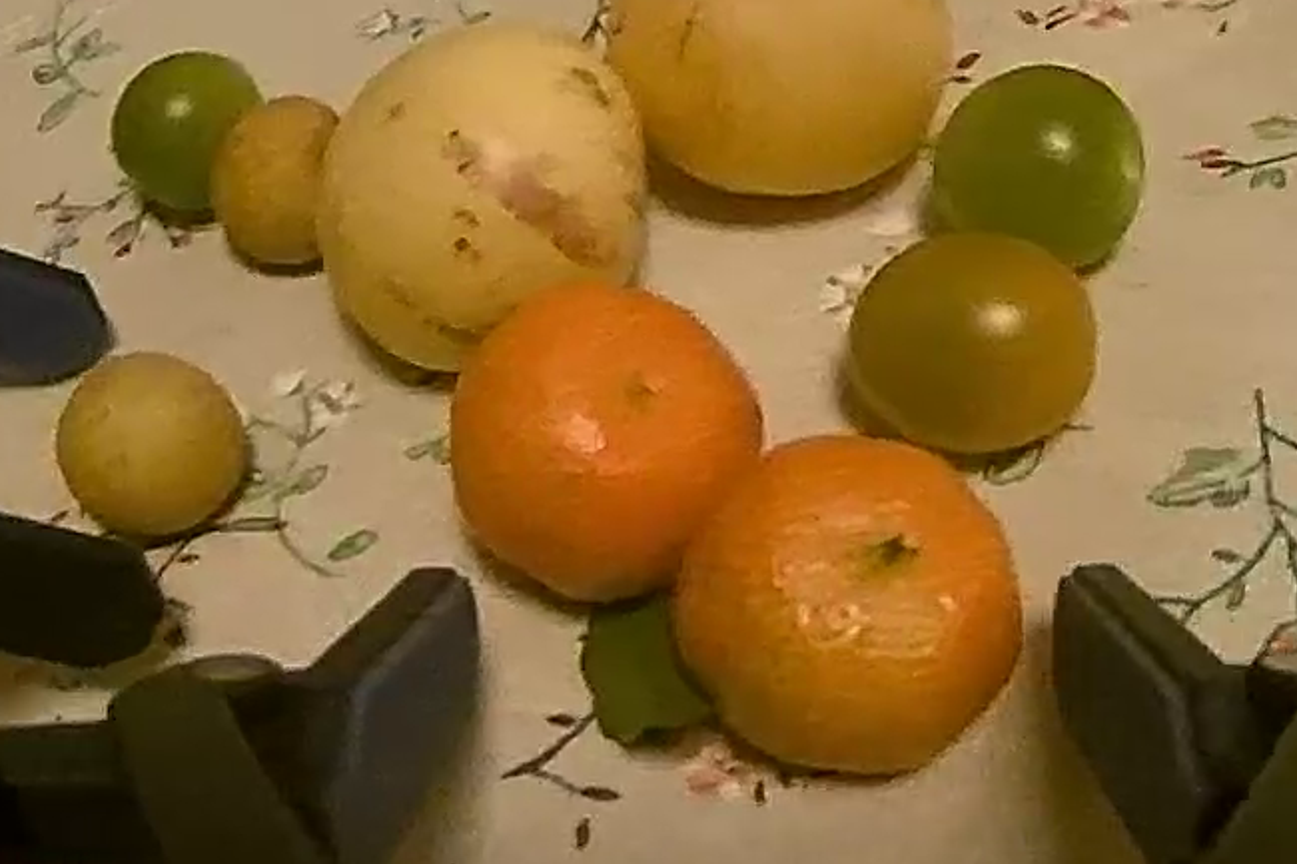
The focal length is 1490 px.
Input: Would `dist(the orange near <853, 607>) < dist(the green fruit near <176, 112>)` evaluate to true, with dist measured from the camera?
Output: yes
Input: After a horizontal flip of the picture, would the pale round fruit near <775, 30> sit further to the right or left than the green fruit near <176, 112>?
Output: left
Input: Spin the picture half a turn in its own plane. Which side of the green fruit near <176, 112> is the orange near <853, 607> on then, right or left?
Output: left
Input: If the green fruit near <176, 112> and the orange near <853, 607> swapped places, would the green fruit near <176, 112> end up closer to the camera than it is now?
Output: yes
